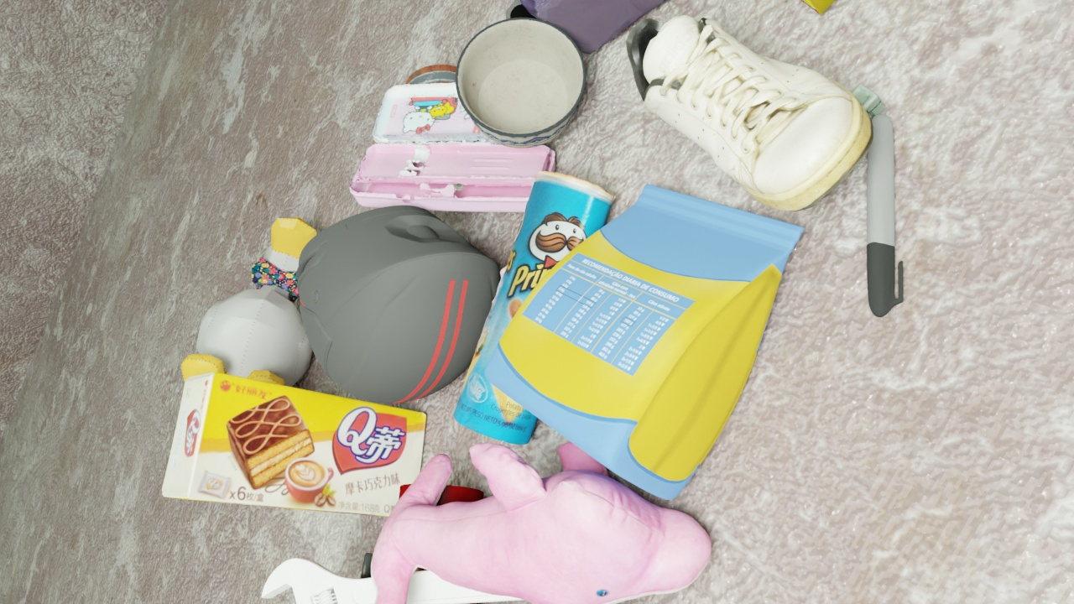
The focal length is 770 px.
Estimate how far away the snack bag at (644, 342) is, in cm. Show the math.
Edge pixels: (758, 215), (612, 472)
True size parallel to the image plane ≈ 21.8 cm
Size in pixels = √((758 - 612)² + (472 - 215)²) = 296 px
Distance = focal length · true size / size in pixels = 770 · 21.8 / 296 = 56.7 cm
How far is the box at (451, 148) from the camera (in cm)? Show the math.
Edge pixels: (362, 157), (555, 167)
True size parallel to the image plane ≈ 19.2 cm
Size in pixels = √((555 - 362)² + (167 - 157)²) = 193 px
Distance = focal length · true size / size in pixels = 770 · 19.2 / 193 = 76.6 cm
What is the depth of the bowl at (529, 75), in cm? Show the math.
Edge pixels: (456, 82), (586, 82)
True size parallel to the image plane ≈ 11.9 cm
Size in pixels = 586 - 456 = 130 px
Distance = focal length · true size / size in pixels = 770 · 11.9 / 130 = 70.5 cm
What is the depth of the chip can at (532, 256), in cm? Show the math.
Edge pixels: (577, 178), (487, 437)
True size parallel to the image plane ≈ 23.8 cm
Size in pixels = √((577 - 487)² + (437 - 178)²) = 274 px
Distance = focal length · true size / size in pixels = 770 · 23.8 / 274 = 66.9 cm
